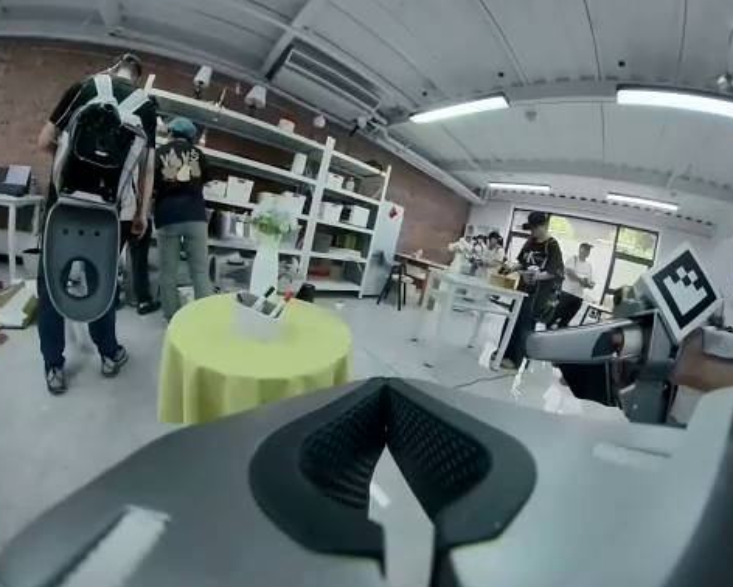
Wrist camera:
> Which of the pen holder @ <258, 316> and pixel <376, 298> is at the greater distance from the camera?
pixel <376, 298>
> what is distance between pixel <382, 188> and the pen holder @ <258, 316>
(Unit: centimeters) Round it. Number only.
291
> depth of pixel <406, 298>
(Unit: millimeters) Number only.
3885
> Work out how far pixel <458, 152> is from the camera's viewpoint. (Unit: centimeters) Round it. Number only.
355
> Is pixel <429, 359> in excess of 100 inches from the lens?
No.
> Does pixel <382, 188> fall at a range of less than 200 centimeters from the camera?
No.
